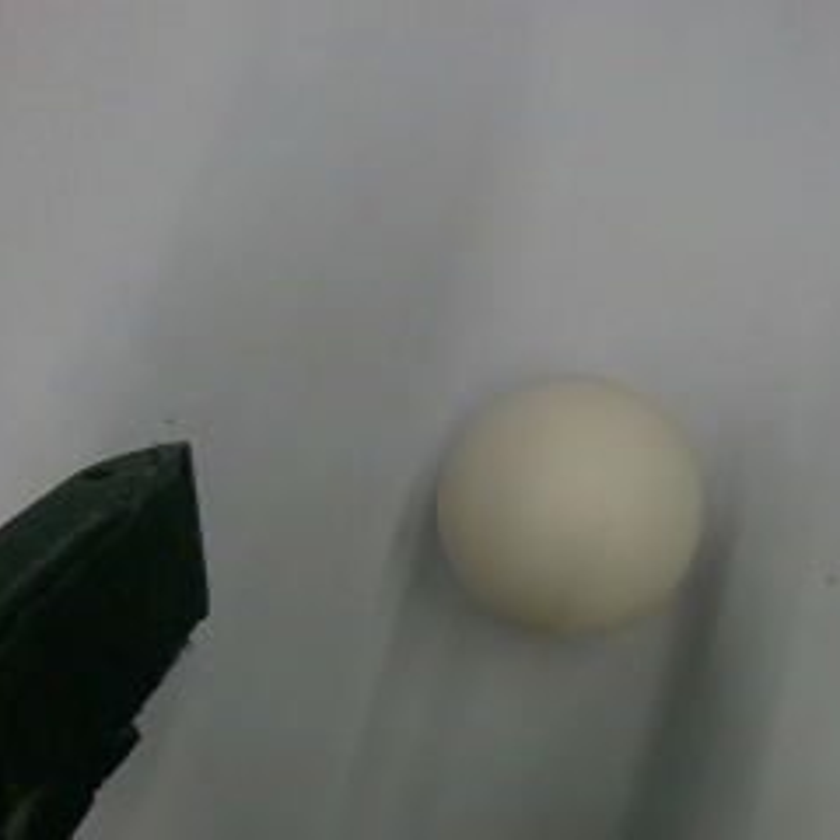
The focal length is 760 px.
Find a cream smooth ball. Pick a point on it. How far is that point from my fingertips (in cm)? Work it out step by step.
Where the fingertips would meet: pixel (572, 470), depth ≈ 11.4 cm
Cream smooth ball: pixel (572, 495), depth ≈ 10.5 cm
Forward = object depth − fingertip depth = 10.5 − 11.4 = -0.9 cm
Right of the fingertips ≈ -0.1 cm
Down from the fingertips ≈ 0.3 cm
Total distance = √(forward² + right² + down²) = √((-0.9)² + (-0.1)² + 0.3²) = 1.0 cm
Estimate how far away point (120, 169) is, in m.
0.165
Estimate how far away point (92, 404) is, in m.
0.154
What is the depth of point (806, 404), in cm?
14.2
